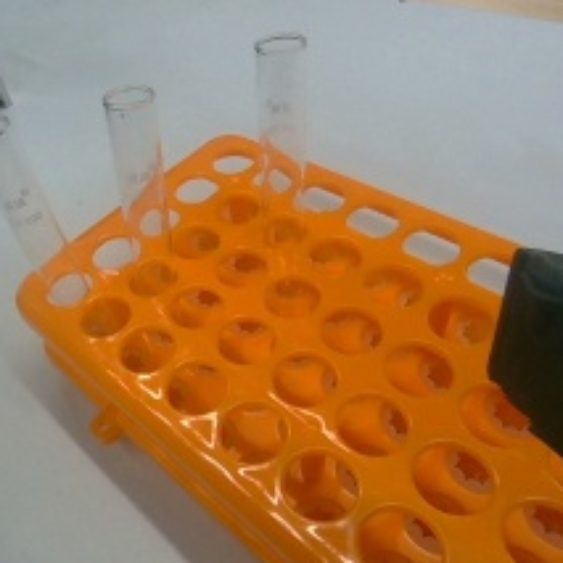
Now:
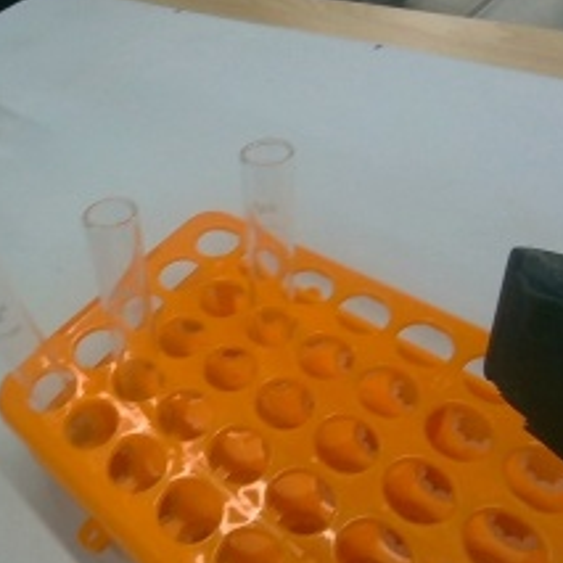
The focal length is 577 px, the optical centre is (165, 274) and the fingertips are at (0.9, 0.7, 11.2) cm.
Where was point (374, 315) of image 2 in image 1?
[383, 226]
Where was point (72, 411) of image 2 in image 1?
[89, 306]
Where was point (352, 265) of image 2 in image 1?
[363, 179]
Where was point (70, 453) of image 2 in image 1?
[85, 342]
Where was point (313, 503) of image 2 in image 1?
[319, 401]
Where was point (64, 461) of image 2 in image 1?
[80, 352]
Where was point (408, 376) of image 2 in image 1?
[414, 275]
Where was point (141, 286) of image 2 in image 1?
[160, 200]
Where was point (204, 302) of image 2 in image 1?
[219, 214]
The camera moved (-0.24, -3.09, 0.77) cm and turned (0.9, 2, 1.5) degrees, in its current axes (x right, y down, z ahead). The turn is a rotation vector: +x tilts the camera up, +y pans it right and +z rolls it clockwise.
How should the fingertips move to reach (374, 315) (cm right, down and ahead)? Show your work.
In image 1: (383, 226)
Lens distortion: small
Without the rotation = (383, 226) rotated by (-0.9, -2, -1.5) degrees = (359, 230)
Shift in y = 230 − 315 = -85 px
Pixels from centre = 230 − 274 = -44 px
Depth = (focal length × move down − pixels from centre × move ahead) ÷ shift = (577 × (-3.09) − (-44) × 0.77) ÷ (-85) = (-1782.93 − (-33.88)) ÷ (-85) = -1749.05 ÷ (-85) = 20.6 cm
Right of the camera = (x − centre x) × depth ÷ focal length = (374 − 165) × 20.6 ÷ 577 = 7.5 cm
Down from the camera = (y − centre y) × depth ÷ focal length = (315 − 274) × 20.6 ÷ 577 = 1.5 cm
Offset = (right, down, depth) − fingertips = (7.5, 1.5, 20.6) − (0.9, 0.7, 11.2) = (6.6, 0.8, 9.4) cm
Would the fingertips close on that exact spot? no
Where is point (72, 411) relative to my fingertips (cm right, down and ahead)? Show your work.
In image 1: (89, 306)
Lens distortion: small
Without the rotation = (89, 306) rotated by (-0.9, -2, -1.5) degrees = (69, 318)
Shift in y = 318 − 411 = -93 px
Pixels from centre = 318 − 274 = 44 px
Depth = (focal length × move down − pixels from centre × move ahead) ÷ shift = (577 × (-3.09) − 44 × 0.77) ÷ (-93) = (-1782.93 − 33.88) ÷ (-93) = -1816.81 ÷ (-93) = 19.5 cm
Right of the camera = (x − centre x) × depth ÷ focal length = (72 − 165) × 19.5 ÷ 577 = -3.1 cm
Down from the camera = (y − centre y) × depth ÷ focal length = (411 − 274) × 19.5 ÷ 577 = 4.6 cm
Offset = (right, down, depth) − fingertips = (-3.1, 4.6, 19.5) − (0.9, 0.7, 11.2) = (-4.0, 3.9, 8.3) cm
Would the fingertips close on that exact spot? no
